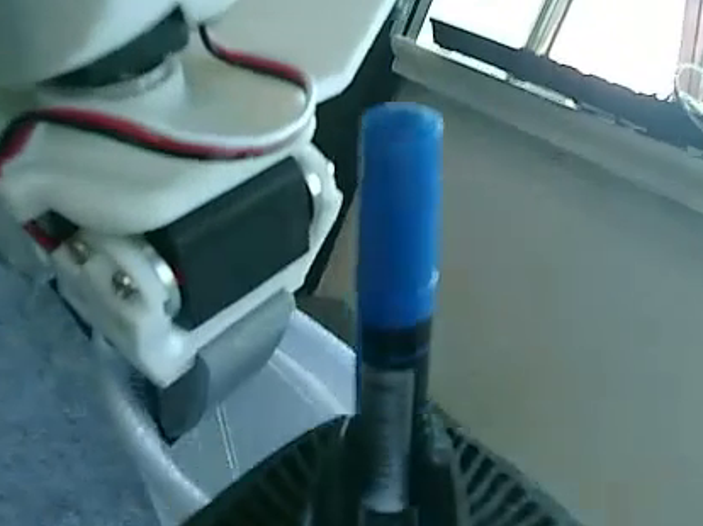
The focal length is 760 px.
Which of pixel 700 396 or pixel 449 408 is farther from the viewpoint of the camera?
pixel 449 408

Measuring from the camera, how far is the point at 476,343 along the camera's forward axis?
621mm

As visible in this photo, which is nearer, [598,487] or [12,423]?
[12,423]

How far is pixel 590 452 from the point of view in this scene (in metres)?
0.525

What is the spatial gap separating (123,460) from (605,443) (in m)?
0.313

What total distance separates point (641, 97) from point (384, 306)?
1.397ft

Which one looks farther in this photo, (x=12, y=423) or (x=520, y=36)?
(x=520, y=36)

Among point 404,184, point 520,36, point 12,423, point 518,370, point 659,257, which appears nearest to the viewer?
point 404,184

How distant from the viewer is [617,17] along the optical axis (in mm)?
860

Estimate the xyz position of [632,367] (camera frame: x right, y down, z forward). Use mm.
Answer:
(191, 71, 504)

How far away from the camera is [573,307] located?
1.798 feet

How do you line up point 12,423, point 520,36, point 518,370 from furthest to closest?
point 520,36 > point 518,370 > point 12,423

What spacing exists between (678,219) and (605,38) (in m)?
0.452

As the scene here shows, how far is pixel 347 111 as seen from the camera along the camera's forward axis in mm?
727

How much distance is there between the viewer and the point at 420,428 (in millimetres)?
117

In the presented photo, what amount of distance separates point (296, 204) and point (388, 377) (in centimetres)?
5.7

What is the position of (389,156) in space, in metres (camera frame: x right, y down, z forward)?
(0.005, -0.014, 0.100)

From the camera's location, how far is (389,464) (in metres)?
0.117

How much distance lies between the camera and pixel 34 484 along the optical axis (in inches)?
15.20

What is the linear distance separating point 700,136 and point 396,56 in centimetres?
32.9

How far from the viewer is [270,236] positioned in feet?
0.521

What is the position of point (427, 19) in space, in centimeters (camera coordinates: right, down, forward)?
(6.9, -22.0, 69.8)

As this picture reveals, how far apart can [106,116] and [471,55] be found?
1.677 feet
